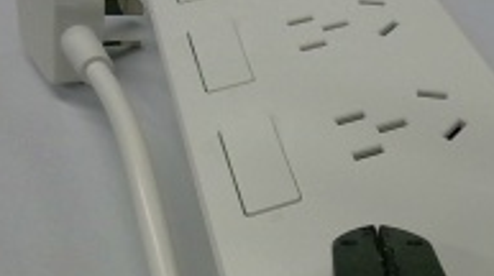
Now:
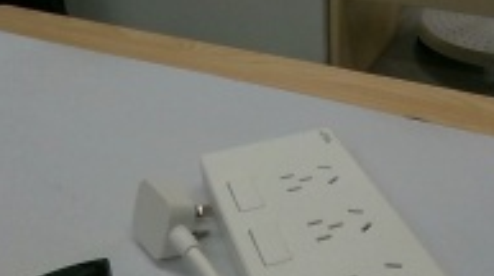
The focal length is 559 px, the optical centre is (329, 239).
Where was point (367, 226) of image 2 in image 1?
[390, 27]
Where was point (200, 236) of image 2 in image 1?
[128, 49]
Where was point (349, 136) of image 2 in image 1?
out of view
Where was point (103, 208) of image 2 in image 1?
out of view
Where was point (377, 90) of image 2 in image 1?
out of view
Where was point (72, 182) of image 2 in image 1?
out of view
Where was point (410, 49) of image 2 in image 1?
out of view
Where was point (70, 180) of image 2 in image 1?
out of view
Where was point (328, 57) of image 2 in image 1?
out of view
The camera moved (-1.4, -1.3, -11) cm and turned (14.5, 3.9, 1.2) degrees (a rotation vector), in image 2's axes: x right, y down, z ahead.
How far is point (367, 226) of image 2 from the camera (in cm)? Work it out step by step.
Same point in image 1: (390, 27)
Lens distortion: small
With the camera's turn undone = (390, 27) rotated by (-14.5, -3.9, -1.2) degrees = (346, 177)
Parallax in y = 177 − 226 = -49 px
Pixels from centre = 177 − 239 = -62 px
Depth = (focal length × move down − pixels from centre × move ahead) / parallax = (559 × (-1.3) − (-62) × (-11)) / (-49) = (-726.7 − 682) / (-49) = -1408.7 / (-49) = 28.7 cm
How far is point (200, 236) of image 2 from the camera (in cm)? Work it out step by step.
Same point in image 1: (128, 49)
Lens distortion: small
With the camera's turn undone = (128, 49) rotated by (-14.5, -3.9, -1.2) degrees = (93, 199)
Parallax in x = 93 − 200 = -107 px
Pixels from centre = 93 − 329 = -236 px
Depth = (focal length × move right − pixels from centre × move ahead) / parallax = (559 × (-1.4) − (-236) × (-11)) / (-107) = (-782.6 − 2596) / (-107) = -3378.6 / (-107) = 31.6 cm
